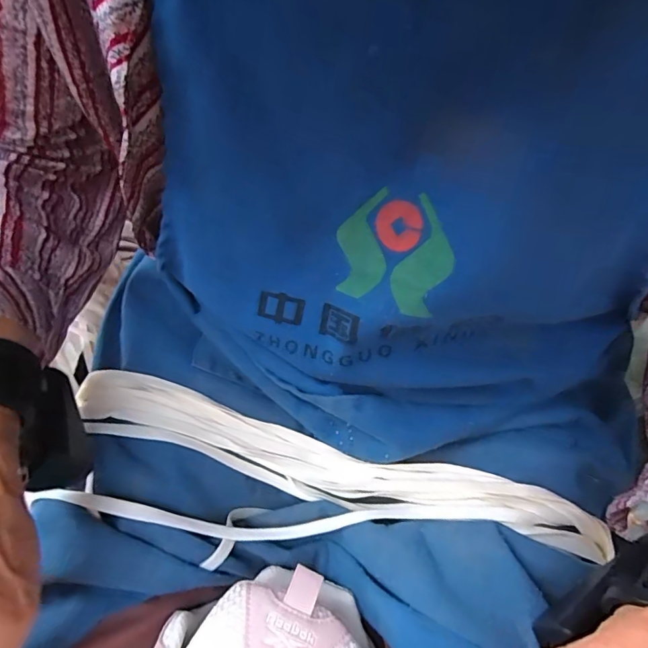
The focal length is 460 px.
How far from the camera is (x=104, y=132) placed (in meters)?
0.268

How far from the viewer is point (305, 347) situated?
0.921 feet

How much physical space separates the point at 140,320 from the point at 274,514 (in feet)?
0.566

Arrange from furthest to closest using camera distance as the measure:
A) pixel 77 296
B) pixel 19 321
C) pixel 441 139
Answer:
pixel 77 296, pixel 19 321, pixel 441 139

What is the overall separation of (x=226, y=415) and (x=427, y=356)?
5.74 inches

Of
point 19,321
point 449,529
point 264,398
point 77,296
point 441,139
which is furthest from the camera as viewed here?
point 264,398

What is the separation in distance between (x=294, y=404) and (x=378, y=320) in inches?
4.23

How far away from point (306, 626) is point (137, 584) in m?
0.097

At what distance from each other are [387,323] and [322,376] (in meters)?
0.059

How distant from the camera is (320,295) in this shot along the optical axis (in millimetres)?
270

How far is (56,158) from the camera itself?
0.918 ft

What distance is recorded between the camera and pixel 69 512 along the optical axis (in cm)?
26.0

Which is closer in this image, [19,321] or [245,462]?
[19,321]

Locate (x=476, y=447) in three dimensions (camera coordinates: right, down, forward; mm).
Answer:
(103, 83, 313)

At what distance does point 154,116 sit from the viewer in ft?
0.794

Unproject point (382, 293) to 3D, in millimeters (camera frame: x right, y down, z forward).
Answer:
(31, -16, 245)

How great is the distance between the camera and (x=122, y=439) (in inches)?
11.73

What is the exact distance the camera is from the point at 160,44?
0.660ft

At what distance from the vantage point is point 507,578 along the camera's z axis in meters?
0.248

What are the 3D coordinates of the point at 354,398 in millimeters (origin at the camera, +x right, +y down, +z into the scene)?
(19, 47, 293)

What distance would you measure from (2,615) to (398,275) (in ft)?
0.724

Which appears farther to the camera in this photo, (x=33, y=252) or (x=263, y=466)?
(x=263, y=466)

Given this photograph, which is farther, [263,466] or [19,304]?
[263,466]
